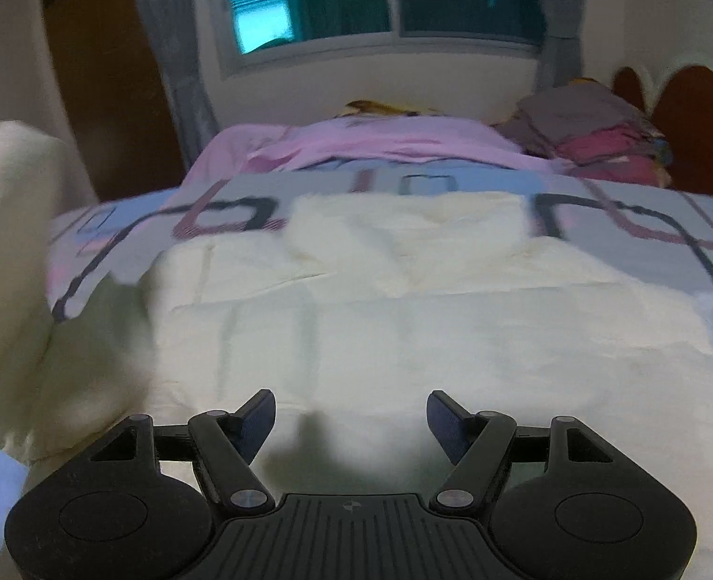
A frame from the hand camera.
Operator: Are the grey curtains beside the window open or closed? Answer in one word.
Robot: Open
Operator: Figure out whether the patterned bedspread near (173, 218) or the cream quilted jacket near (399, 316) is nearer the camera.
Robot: I'd say the cream quilted jacket.
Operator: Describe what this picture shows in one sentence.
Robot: A black two-jawed gripper is held over a puffy cream garment laid out on a bed with a patterned sheet, with more fabric and a curtained window behind it.
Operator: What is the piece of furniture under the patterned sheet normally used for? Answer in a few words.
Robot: Sleeping or resting on
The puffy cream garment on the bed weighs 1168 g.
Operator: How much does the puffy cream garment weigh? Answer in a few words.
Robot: 1168 g
